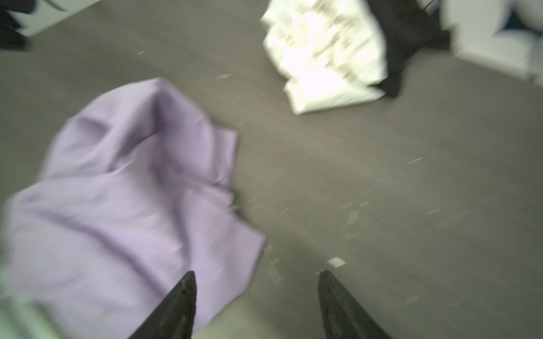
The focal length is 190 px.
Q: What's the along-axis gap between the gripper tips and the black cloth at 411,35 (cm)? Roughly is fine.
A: 28 cm
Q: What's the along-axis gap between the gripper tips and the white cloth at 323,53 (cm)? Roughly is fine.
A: 27 cm
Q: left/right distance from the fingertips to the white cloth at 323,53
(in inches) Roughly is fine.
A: 4 in right
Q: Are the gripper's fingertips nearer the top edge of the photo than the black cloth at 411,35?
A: No
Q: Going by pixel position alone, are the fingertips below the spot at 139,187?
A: Yes
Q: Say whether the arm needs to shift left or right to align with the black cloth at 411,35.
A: Right
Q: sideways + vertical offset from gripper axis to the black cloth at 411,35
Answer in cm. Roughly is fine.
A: 23 cm right; 13 cm up
